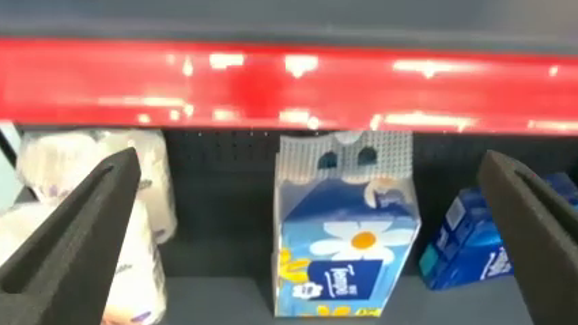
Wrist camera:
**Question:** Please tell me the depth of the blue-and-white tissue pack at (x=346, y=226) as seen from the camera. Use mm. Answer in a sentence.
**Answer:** The distance between the lens and the blue-and-white tissue pack at (x=346, y=226) is 426 millimetres.

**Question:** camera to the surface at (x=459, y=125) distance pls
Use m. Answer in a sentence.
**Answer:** The z-distance from the camera to the surface at (x=459, y=125) is 0.239 metres.

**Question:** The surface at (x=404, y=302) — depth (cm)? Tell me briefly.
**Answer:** The surface at (x=404, y=302) is at a depth of 58.5 centimetres.

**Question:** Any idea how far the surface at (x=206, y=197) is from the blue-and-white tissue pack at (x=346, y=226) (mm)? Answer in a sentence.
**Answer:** Taking depth into account, the surface at (x=206, y=197) and the blue-and-white tissue pack at (x=346, y=226) are 318 millimetres apart.

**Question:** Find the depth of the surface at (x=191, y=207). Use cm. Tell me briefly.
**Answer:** The surface at (x=191, y=207) is at a depth of 67.2 centimetres.

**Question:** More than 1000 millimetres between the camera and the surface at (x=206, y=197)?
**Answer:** No.

